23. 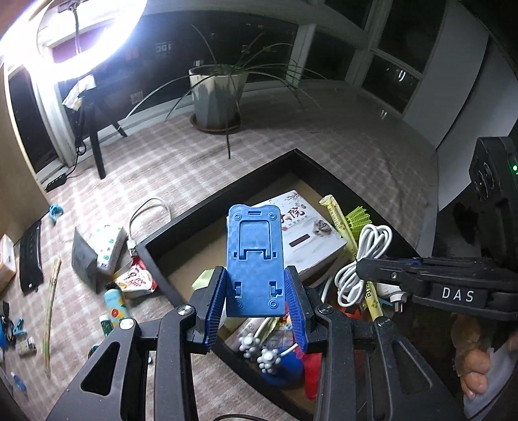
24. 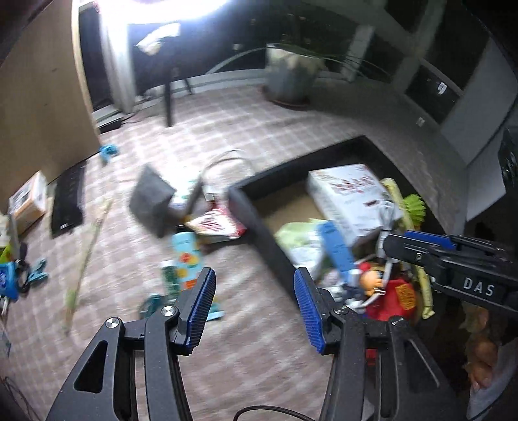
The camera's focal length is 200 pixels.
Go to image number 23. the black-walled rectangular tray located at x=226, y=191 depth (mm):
285
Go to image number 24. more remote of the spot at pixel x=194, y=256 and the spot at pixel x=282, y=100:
spot at pixel x=282, y=100
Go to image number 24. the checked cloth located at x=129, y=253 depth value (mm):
220
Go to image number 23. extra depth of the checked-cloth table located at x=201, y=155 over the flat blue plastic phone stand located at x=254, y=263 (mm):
260
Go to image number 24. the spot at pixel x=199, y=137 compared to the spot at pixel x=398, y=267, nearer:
spot at pixel x=398, y=267
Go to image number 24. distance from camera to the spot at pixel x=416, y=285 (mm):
222
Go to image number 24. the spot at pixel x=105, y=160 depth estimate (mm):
283
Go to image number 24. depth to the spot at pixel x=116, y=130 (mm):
323
